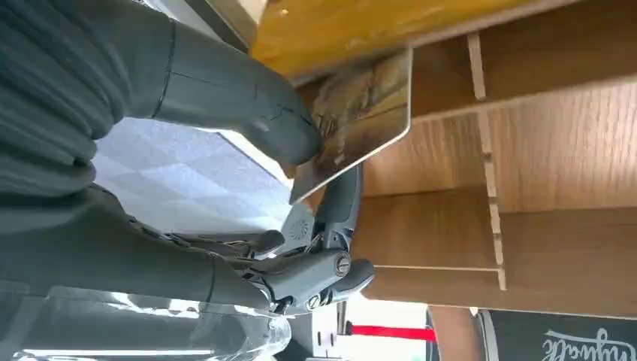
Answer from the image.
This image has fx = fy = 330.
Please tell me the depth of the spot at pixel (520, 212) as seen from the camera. The distance from the camera to the spot at pixel (520, 212) is 216 mm.
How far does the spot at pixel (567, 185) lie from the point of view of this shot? Relative to the camera, the spot at pixel (567, 185) sits at a depth of 192 mm.
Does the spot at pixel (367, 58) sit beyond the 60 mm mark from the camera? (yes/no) yes
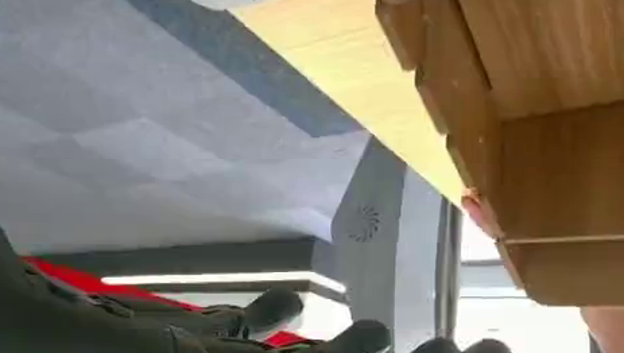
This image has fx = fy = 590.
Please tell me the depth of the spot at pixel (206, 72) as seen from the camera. The distance from the camera to the spot at pixel (206, 72) is 1945 mm.
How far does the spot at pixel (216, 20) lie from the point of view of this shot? Relative to the camera, the spot at pixel (216, 20) sits at a depth of 1670 mm.
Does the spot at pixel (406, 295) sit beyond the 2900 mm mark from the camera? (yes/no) no
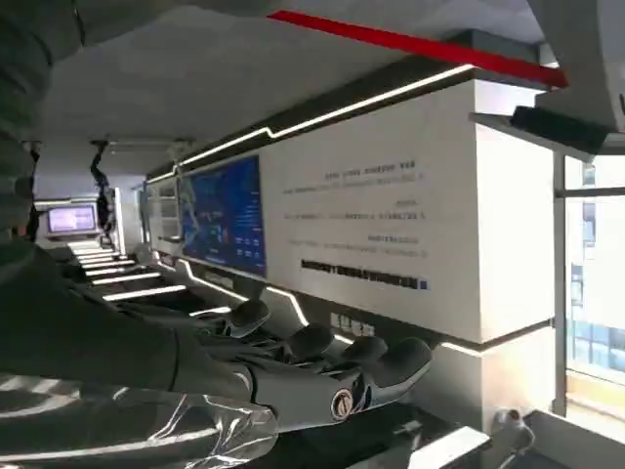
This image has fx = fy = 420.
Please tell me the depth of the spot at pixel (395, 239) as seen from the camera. The distance from the camera to the spot at pixel (395, 239) is 3779 mm.
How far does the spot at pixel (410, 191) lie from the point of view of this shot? Relative to the camera, the spot at pixel (410, 191) sits at a depth of 3591 mm.
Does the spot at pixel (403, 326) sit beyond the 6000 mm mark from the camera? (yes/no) no
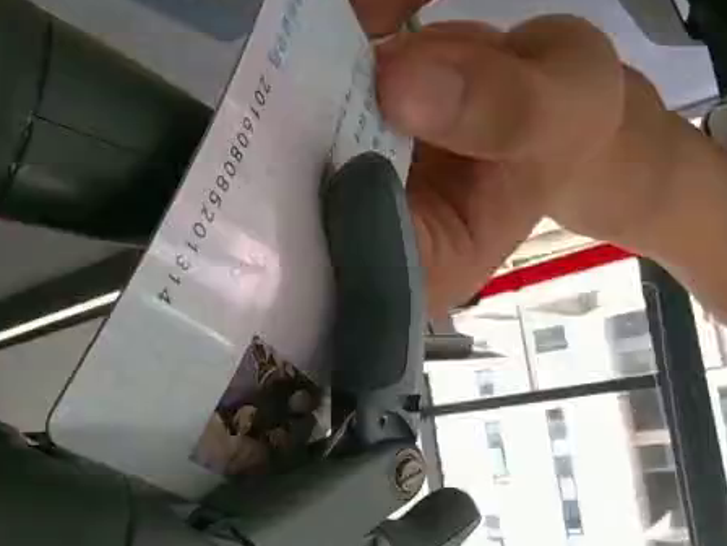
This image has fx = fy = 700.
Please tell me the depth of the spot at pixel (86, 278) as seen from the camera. The distance from the camera to the spot at pixel (86, 278) is 4520 mm.
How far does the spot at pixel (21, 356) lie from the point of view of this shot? Relative to the camera, the spot at pixel (21, 356) sits at a depth of 4834 mm.
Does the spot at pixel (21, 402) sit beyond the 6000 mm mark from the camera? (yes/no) no
